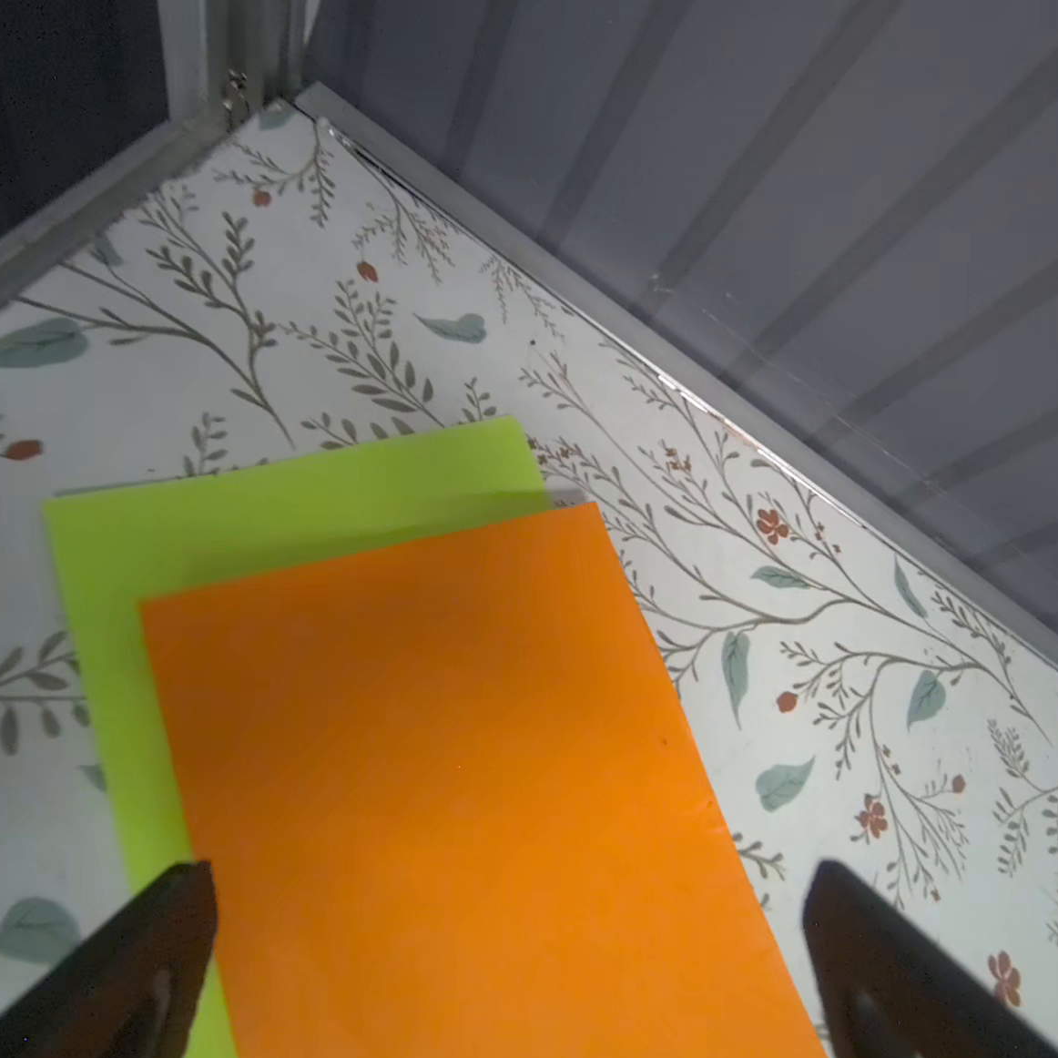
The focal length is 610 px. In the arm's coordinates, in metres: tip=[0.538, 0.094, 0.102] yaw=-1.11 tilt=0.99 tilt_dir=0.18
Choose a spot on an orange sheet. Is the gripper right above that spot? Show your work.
Orange sheet: pixel (462, 806)
Where the gripper would land: (383, 885)
Error right in the picture ≈ 0.021 m
Error up in the picture ≈ 0.019 m
Picture right, in the arm's axes = (cos(yaw), sin(yaw)) = (cos(-1.11), sin(-1.11)) = (0.445, -0.896)
Picture up, in the arm's axes = (-sin(yaw), cos(yaw)) = (0.896, 0.445)
Move = error right · picture right + error up · picture up = 0.021 · (0.445, -0.896) + 0.019 · (0.896, 0.445) = (0.026, -0.010) m
Goal = tip + move = (0.538, 0.094) + (0.026, -0.010) = (0.564, 0.084) m
Length of the move = √(0.026² + (-0.010)²) = 0.028 m
Lined up (within 0.02 m)? 0.028 ≥ 0.02, so no
